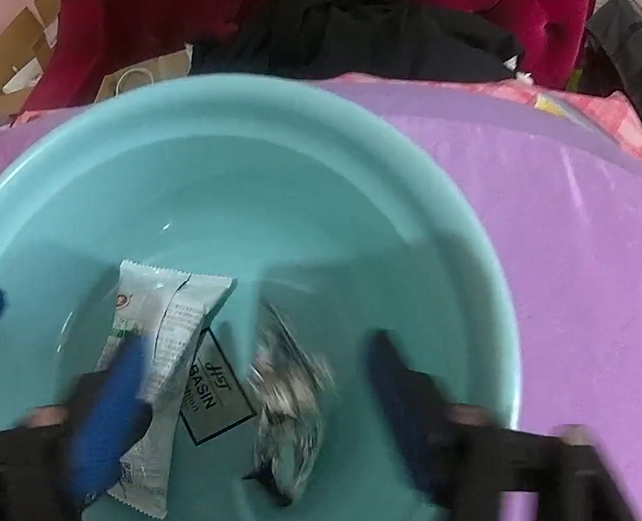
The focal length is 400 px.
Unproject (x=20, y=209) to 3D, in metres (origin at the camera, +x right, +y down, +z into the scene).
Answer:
(-0.166, -0.026, 0.176)

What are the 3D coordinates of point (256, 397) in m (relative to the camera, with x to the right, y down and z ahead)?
(-0.032, 0.073, 0.203)

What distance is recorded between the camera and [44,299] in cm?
19.9

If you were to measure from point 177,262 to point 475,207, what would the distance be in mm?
189

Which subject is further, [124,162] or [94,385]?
[124,162]

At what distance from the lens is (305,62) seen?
0.565m

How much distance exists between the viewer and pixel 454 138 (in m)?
0.265

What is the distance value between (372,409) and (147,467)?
0.113 m

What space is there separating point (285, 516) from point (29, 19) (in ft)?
4.501

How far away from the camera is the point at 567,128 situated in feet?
0.867

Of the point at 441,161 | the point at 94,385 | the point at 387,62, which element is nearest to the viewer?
the point at 94,385

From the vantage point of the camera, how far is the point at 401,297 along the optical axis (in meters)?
0.165

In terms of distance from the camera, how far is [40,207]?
184 millimetres

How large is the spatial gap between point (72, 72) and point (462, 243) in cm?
90.3

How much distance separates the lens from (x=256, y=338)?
217 mm

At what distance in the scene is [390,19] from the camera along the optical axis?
567mm

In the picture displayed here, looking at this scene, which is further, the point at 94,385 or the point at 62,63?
the point at 62,63

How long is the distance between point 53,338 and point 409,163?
223 mm

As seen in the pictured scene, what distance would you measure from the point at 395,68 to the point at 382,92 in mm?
338

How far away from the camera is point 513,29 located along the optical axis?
67.8cm

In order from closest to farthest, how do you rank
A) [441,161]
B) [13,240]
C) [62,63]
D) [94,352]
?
[13,240] < [94,352] < [441,161] < [62,63]

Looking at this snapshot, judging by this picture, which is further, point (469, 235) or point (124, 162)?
point (124, 162)

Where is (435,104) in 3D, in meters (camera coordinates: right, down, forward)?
(0.091, -0.117, 0.284)
